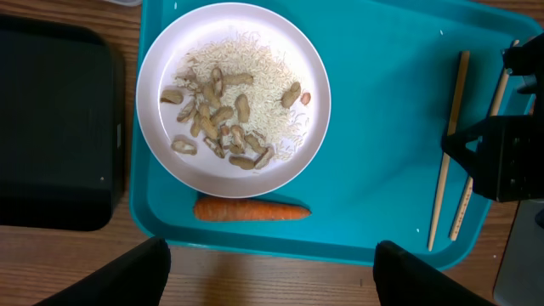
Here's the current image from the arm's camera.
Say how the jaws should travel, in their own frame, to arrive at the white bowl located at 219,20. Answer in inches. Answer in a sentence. The gripper should go 1.9 inches left, 2.8 inches up and 8.4 inches forward.
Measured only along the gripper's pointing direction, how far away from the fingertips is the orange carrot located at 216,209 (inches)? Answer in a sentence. The approach depth from the fingertips to the orange carrot located at 216,209 is about 6.3 inches.
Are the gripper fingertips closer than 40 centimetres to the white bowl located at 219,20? Yes.
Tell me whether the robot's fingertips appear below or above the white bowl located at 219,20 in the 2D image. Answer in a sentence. In the 2D image, the robot's fingertips are below the white bowl located at 219,20.
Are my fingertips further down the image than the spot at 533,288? No.
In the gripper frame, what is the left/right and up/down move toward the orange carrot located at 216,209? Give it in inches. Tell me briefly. Move the gripper 2.3 inches left and 4.2 inches down.
